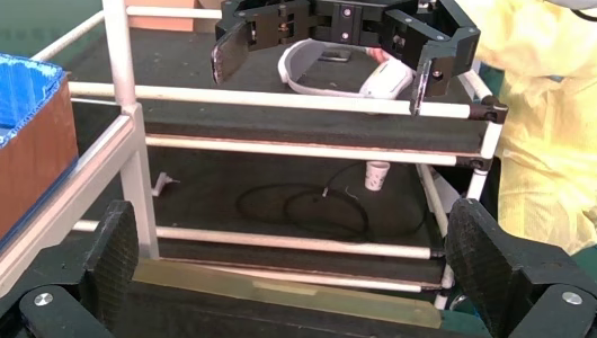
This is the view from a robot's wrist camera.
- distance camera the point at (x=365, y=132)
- 107.1 cm
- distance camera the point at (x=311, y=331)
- 55.5 cm
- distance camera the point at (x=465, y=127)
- 107.7 cm
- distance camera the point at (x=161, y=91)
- 108.0 cm
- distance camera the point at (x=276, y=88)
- 117.1 cm
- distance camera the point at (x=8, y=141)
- 30.9 cm
